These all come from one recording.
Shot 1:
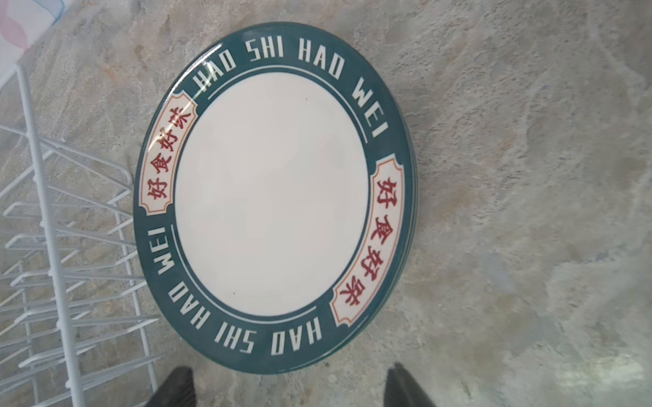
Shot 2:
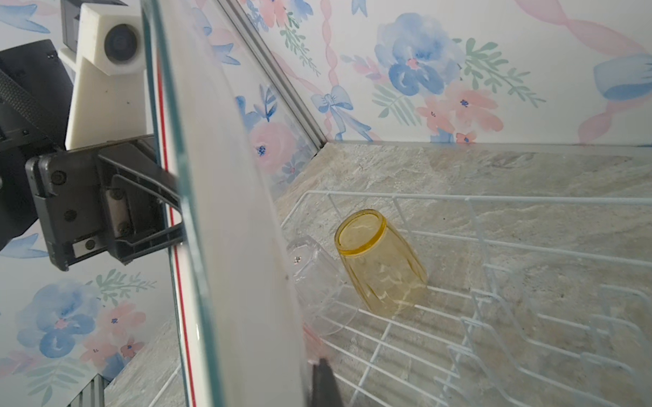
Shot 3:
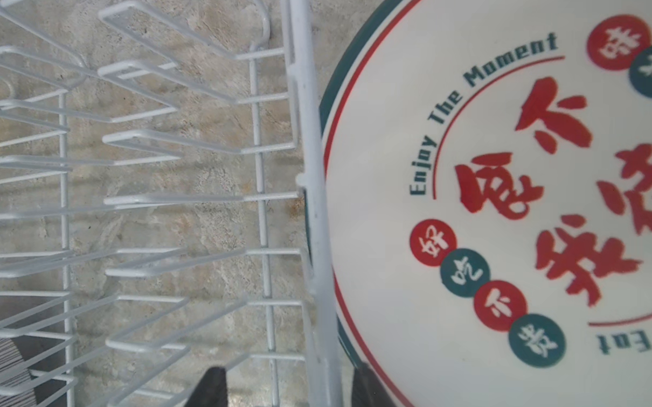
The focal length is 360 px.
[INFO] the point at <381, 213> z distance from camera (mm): 164
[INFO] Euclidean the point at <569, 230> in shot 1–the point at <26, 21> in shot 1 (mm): 569
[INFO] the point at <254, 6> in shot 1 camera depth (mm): 271
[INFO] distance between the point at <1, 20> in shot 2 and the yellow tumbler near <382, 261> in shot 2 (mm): 740
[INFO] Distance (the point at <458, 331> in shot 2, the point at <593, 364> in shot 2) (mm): 110
